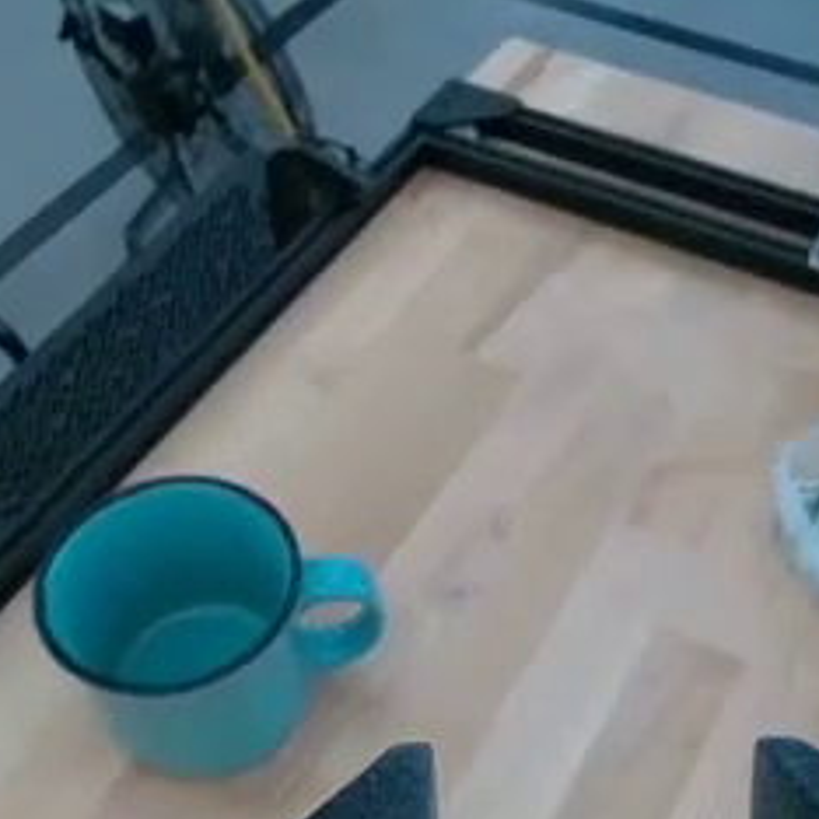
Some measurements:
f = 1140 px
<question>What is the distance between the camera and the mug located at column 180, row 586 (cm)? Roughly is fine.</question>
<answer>About 53 cm.</answer>
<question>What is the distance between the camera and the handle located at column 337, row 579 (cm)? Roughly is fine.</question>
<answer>About 50 cm.</answer>
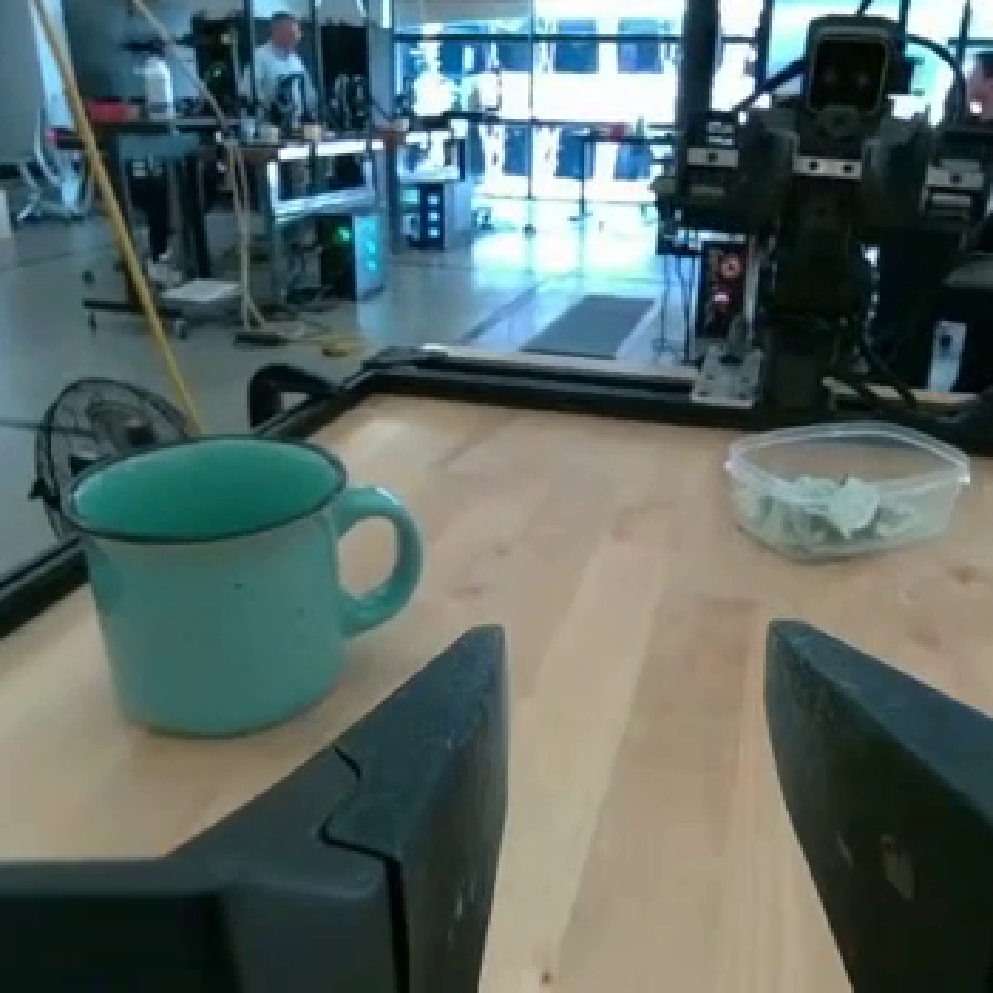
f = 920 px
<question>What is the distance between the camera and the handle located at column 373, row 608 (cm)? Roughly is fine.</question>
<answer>About 43 cm.</answer>
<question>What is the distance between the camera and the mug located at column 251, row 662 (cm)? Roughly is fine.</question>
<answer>About 36 cm.</answer>
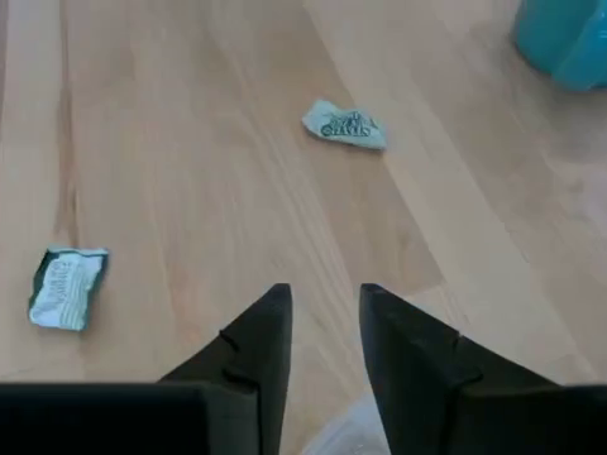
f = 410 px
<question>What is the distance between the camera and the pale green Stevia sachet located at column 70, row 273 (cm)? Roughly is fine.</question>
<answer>About 22 cm.</answer>
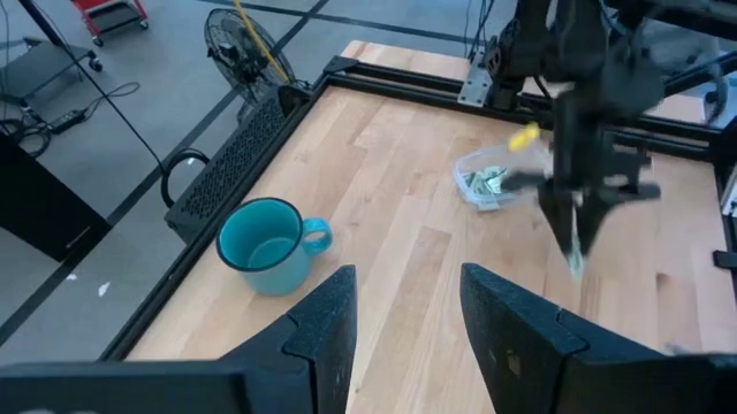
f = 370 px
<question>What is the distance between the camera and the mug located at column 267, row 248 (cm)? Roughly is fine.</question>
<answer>About 54 cm.</answer>
